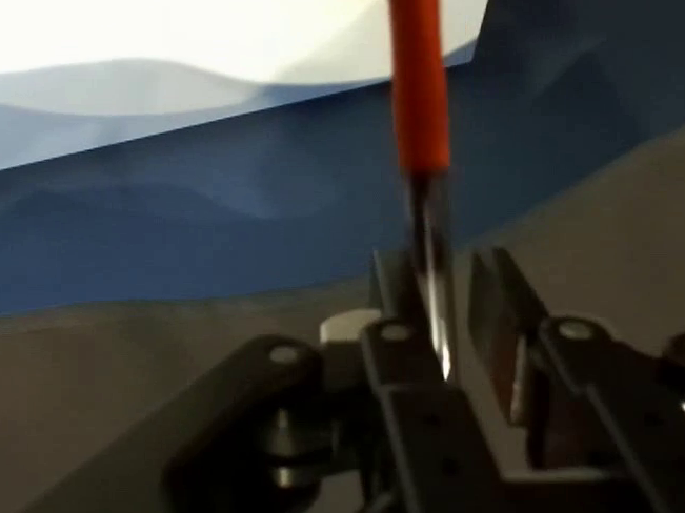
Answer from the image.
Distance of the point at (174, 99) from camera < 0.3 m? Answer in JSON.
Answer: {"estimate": false}
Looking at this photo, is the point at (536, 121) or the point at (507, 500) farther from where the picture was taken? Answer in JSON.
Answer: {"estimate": "point at (536, 121)"}
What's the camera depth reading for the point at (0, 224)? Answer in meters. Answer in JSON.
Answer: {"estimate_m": 0.431}
